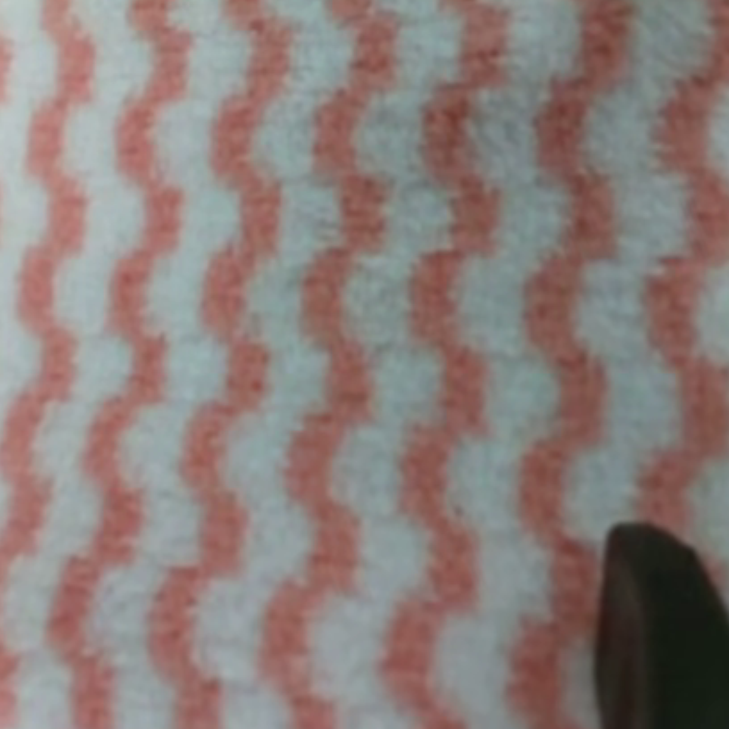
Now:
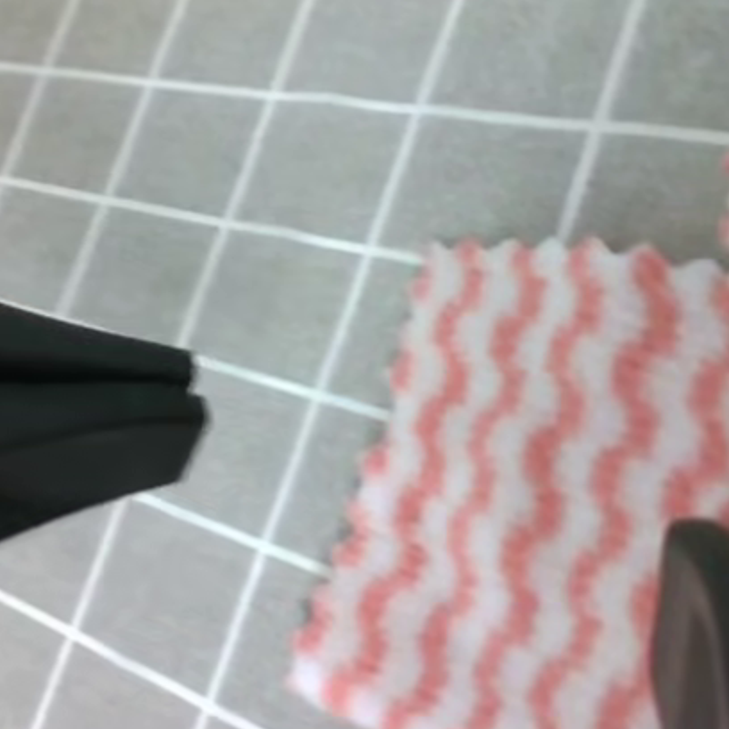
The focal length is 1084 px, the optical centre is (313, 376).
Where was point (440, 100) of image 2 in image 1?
out of view
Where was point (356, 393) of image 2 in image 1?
out of view
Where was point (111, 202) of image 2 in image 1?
out of view
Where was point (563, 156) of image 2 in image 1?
out of view
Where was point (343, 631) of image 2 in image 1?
out of view
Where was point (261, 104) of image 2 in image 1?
out of view
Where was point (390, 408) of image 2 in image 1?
out of view
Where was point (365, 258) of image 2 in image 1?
out of view
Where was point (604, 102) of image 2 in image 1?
out of view
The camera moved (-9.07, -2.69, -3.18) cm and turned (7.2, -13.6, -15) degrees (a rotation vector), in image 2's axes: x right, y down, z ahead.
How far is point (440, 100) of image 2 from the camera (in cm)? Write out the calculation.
Match in image 1: out of view, so can't triangulate
Depth ~ 26.4 cm
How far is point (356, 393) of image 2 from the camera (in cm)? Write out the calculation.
Match in image 1: out of view, so can't triangulate
Depth ~ 24.8 cm
